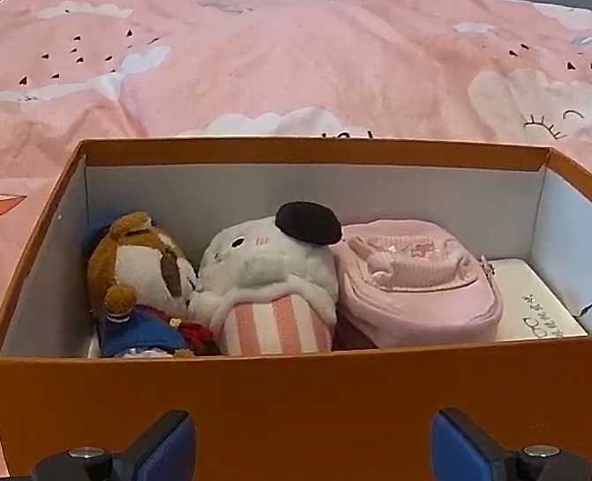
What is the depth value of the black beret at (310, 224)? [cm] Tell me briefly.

Maybe 34 centimetres.

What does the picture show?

An open orange box on pink patterned fabric holds two plush toys, a pink pouch and a flat white item, with gripper fingers at the bottom edge.

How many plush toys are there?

There are two plush toys.

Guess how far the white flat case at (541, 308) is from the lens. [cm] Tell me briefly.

Estimated at 38 centimetres.

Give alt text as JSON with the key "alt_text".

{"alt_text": "Open orange box with plush toys, a pink pouch and a white item, on pink patterned fabric"}

